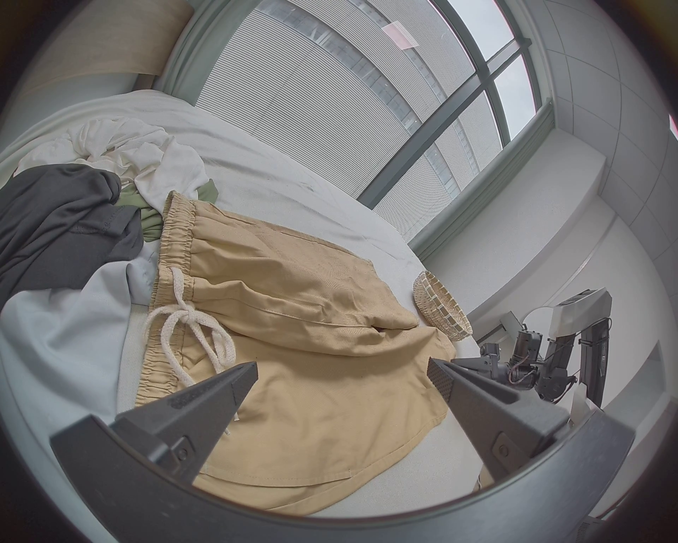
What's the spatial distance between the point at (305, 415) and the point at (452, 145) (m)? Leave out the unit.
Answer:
1.828
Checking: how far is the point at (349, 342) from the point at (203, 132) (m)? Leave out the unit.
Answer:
0.713
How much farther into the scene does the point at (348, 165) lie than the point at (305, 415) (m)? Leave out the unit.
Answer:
1.054
